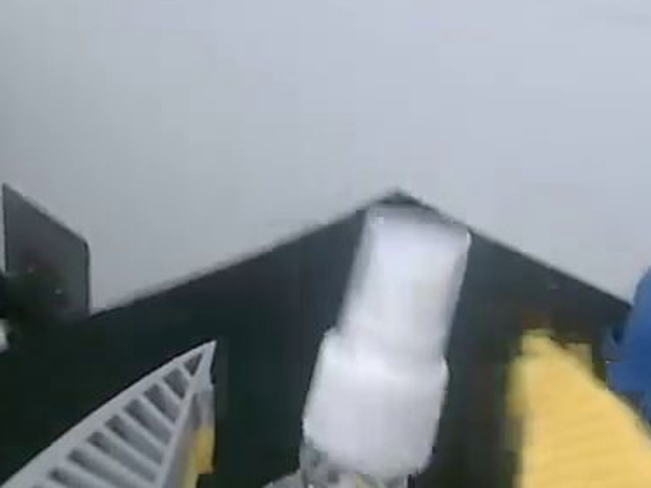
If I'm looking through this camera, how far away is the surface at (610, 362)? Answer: Around 0.547 m.
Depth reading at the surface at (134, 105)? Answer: That's 1.030 m.
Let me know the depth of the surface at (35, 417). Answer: The surface at (35, 417) sits about 0.466 m away.
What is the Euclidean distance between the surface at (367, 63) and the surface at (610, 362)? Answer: roughly 0.350 m
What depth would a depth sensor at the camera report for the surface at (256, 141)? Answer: Approximately 0.885 m.
